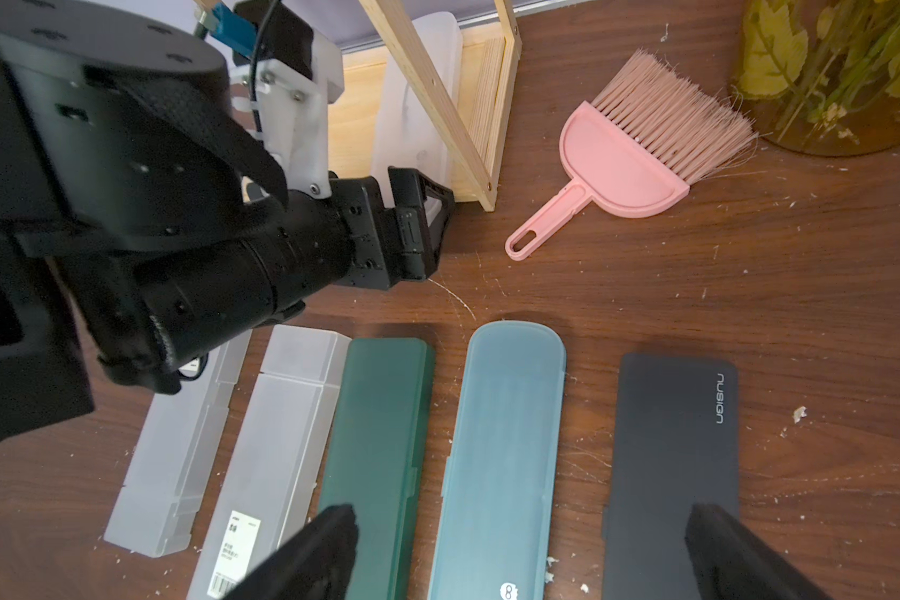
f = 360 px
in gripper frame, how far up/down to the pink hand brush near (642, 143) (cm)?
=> up by 7.8 centimetres
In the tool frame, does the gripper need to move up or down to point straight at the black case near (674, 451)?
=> down
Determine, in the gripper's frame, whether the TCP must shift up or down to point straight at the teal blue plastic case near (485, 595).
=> down
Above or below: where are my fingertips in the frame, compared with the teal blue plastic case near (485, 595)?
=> above
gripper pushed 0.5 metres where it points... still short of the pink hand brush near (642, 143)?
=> no
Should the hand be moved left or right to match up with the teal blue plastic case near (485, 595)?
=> left
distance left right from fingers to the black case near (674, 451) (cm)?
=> right by 10.0 centimetres
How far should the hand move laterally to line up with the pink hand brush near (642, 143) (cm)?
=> right by 11.2 centimetres
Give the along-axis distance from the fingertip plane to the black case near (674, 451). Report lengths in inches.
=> approximately 3.9 inches
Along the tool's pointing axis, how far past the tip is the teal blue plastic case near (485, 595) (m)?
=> approximately 0.069 metres
